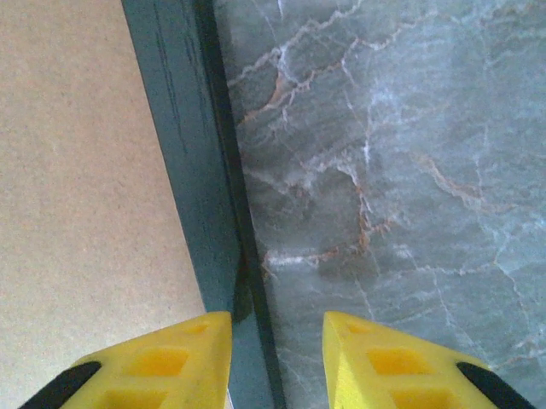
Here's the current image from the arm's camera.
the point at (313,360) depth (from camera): 0.118 m
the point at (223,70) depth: 0.082 m
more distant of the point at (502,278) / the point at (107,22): the point at (502,278)
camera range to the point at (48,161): 0.095 m
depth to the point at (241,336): 0.104 m
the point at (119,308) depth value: 0.115 m
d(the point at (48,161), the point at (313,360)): 0.107 m
